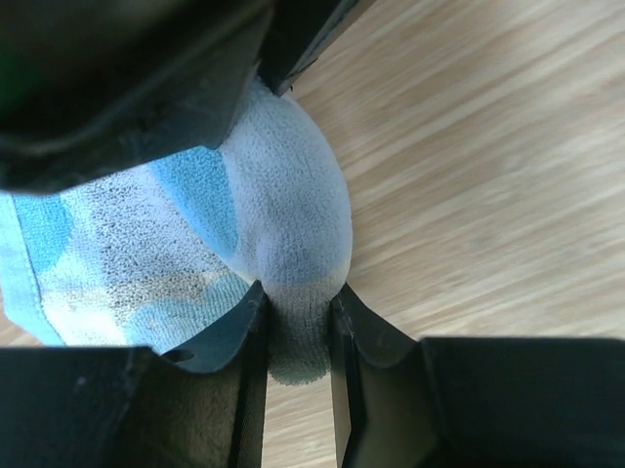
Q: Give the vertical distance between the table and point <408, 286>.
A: 0 millimetres.
